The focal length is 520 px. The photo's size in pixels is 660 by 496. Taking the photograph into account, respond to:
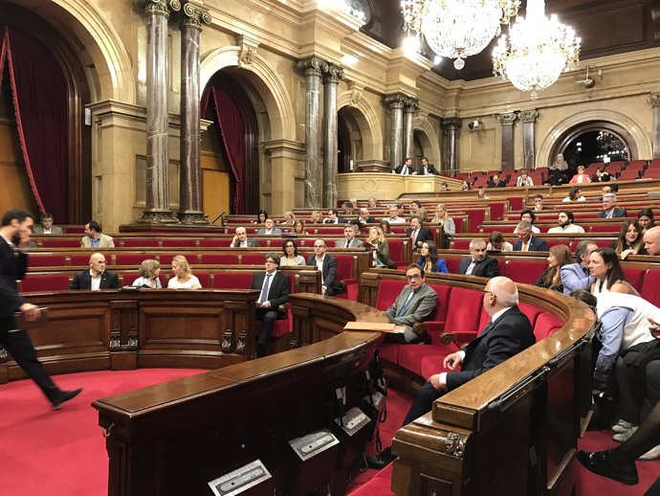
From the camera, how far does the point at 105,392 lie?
363 centimetres

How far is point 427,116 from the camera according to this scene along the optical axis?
18.5 meters

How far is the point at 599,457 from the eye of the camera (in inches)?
90.4

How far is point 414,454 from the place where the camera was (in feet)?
3.59

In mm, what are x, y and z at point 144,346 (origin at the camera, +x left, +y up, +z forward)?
(1509, -799, 4258)

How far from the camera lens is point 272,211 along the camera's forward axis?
12.9 metres

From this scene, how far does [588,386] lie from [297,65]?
11921mm

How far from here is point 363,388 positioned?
7.60 ft

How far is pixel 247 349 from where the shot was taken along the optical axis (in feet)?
13.8

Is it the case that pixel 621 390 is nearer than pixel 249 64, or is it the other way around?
pixel 621 390

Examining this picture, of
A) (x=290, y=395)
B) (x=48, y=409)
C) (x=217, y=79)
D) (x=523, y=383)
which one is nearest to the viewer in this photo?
(x=523, y=383)

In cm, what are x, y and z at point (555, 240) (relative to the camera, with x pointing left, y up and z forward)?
(-230, 7, 534)

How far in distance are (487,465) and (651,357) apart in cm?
182

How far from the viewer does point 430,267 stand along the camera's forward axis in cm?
492

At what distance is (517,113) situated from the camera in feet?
59.2

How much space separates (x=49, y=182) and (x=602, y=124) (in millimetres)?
15906

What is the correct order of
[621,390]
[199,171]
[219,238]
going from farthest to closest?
[199,171] → [219,238] → [621,390]

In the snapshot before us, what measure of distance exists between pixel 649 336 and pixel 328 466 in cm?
183

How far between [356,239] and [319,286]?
1.74m

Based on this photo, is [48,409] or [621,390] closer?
[621,390]

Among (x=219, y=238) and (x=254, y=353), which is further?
(x=219, y=238)

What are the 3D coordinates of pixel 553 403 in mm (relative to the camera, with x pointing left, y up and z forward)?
(-711, -495, 1663)

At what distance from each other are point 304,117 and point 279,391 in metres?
12.0
